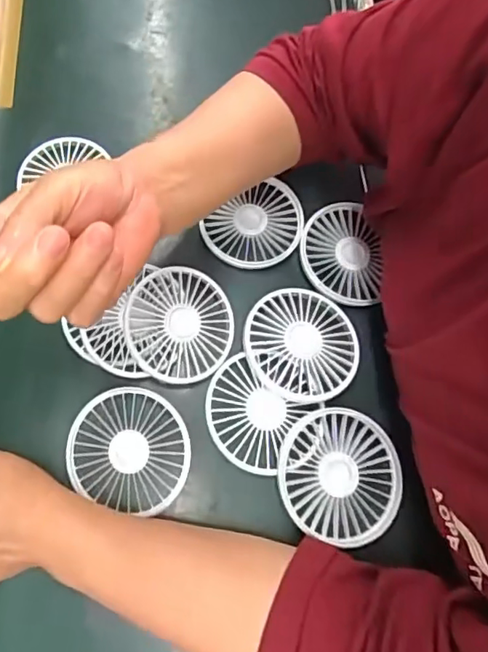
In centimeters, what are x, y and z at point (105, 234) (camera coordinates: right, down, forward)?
(-6.4, -4.2, 23.2)

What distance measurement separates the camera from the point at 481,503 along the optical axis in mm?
301

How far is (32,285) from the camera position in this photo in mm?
223

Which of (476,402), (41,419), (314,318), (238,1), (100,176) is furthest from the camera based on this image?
(238,1)

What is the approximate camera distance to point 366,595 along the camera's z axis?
0.36 meters

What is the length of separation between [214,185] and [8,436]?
24.1 centimetres

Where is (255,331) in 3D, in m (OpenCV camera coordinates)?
(0.007, 0.001, 0.422)

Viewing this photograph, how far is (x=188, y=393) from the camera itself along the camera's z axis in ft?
1.37

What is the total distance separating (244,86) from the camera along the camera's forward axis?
364 millimetres

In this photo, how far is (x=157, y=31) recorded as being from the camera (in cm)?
49.1

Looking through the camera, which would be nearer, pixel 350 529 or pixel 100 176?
pixel 100 176

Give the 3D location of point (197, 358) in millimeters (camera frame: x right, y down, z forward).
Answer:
(-39, 23, 419)

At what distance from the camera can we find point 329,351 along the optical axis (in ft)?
1.41

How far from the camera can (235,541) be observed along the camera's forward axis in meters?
0.39

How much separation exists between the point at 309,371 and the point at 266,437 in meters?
0.06

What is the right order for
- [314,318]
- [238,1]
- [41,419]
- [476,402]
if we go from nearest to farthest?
[476,402] → [41,419] → [314,318] → [238,1]

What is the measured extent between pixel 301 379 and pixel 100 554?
0.19 metres

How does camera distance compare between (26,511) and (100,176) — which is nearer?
(100,176)

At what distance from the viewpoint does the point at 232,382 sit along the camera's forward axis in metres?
0.42

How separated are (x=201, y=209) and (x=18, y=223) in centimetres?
13.3

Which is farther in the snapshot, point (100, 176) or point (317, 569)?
point (317, 569)

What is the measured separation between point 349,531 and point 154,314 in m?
0.20

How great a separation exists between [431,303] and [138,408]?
0.22 metres
